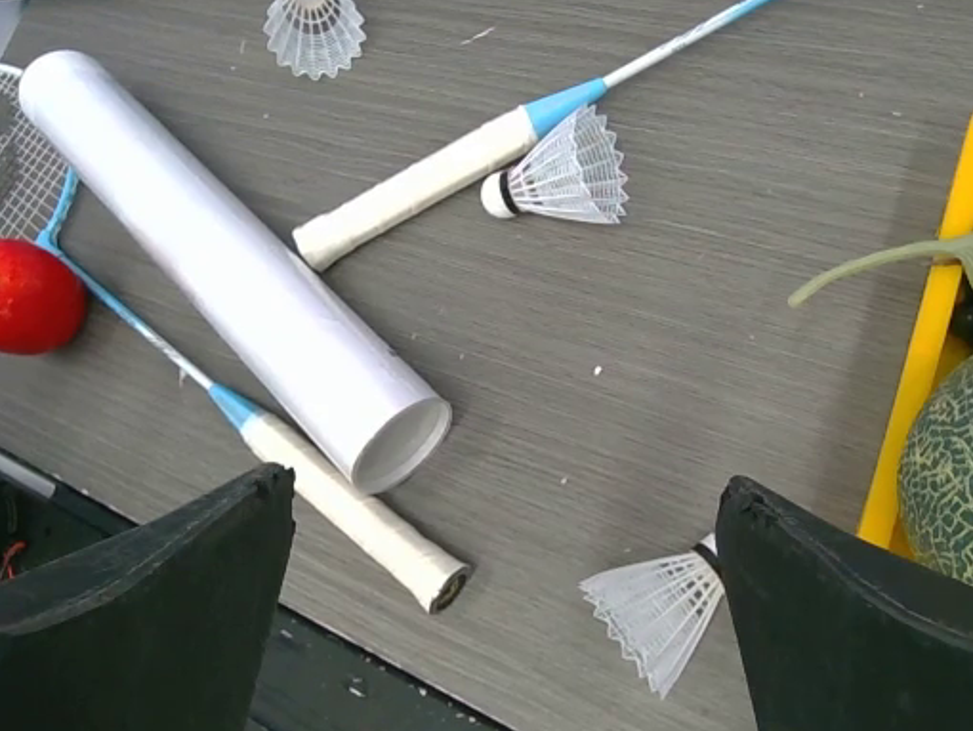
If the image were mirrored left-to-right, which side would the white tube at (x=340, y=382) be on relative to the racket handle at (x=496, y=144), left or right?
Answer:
right
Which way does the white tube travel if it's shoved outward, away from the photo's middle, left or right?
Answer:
left
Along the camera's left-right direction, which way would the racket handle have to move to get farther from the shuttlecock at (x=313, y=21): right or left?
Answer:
right
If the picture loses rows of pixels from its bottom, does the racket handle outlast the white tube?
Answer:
yes
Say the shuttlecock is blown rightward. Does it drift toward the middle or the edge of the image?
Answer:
the middle
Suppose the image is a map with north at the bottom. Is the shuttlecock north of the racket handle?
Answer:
no
